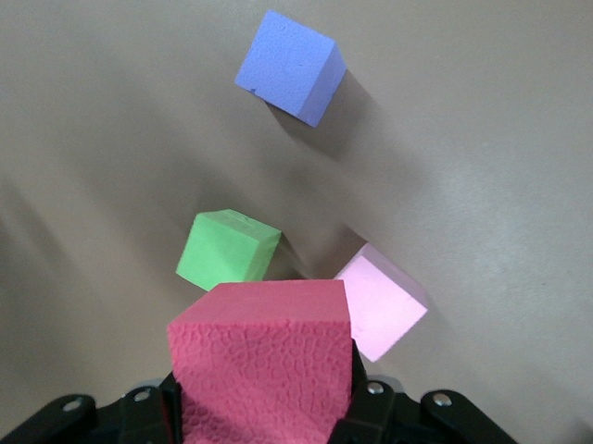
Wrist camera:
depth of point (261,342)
11.5 cm
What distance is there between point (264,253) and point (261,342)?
20.6 cm
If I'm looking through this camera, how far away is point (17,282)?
44.1 cm
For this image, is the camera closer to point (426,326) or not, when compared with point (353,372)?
no
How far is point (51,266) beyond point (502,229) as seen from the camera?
13.2 cm
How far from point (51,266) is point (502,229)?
48.2 cm
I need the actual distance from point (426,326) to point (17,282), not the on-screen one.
48.0 cm
